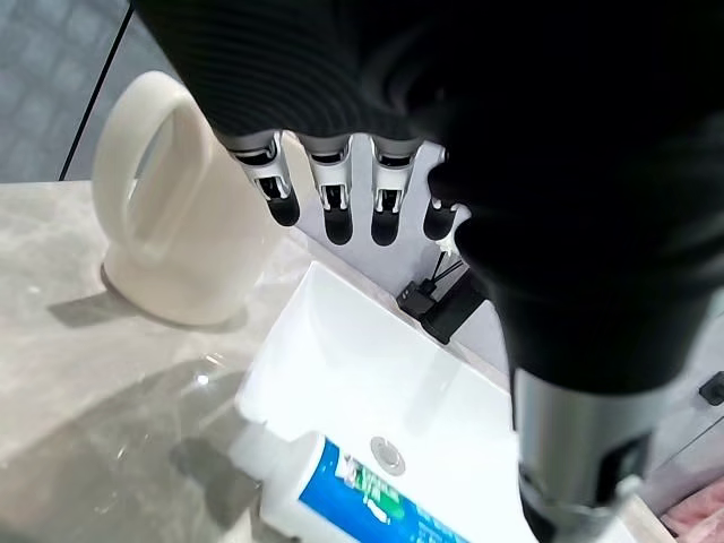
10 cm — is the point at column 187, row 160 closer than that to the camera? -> no
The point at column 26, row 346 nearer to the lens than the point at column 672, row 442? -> yes
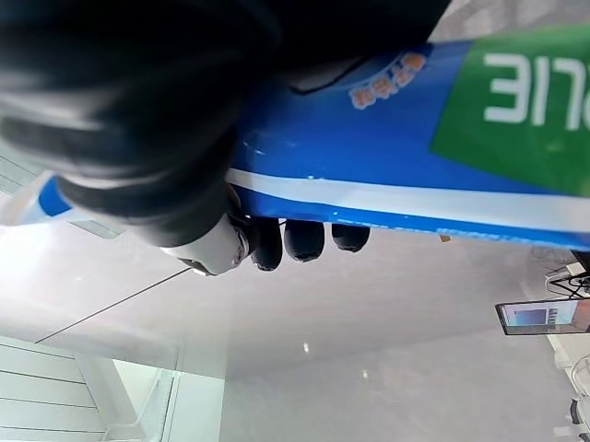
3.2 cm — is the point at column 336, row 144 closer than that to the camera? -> no
